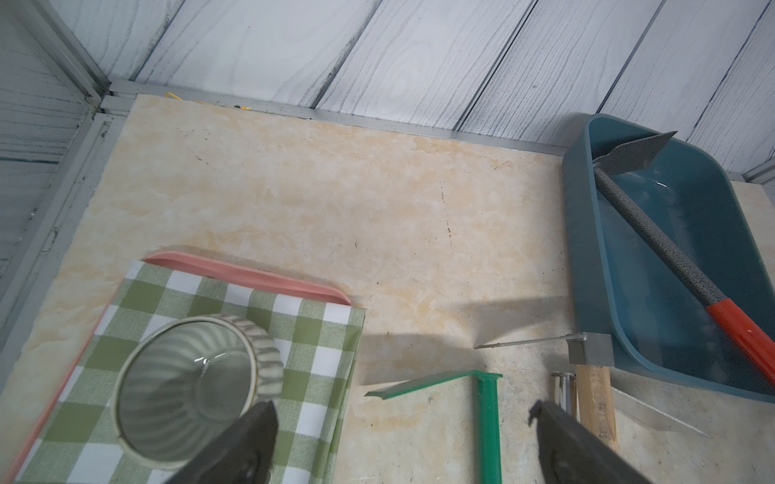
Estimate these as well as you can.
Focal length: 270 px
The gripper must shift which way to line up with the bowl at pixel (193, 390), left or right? Left
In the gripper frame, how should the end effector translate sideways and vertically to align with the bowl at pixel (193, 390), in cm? Left by 17.6 cm; down by 11.6 cm
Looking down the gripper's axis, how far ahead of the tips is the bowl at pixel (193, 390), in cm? Around 9.8 cm
